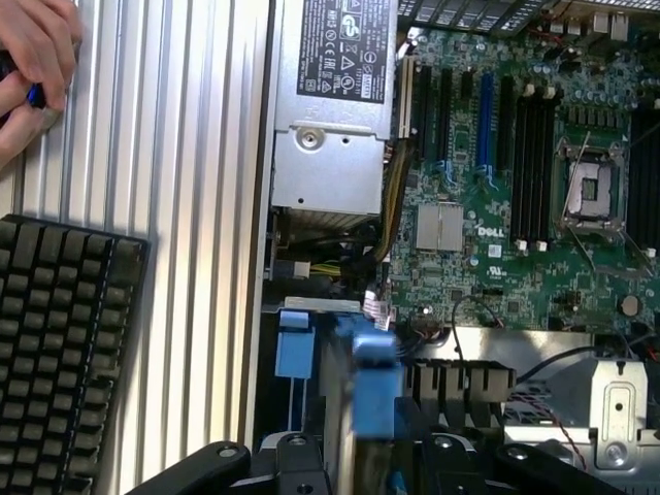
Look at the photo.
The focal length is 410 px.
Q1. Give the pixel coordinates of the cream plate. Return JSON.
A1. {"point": null}

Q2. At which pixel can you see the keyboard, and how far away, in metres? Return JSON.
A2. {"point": [62, 350], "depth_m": 0.337}

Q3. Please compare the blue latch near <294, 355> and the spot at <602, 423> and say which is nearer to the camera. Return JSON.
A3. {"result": "blue latch near <294, 355>"}

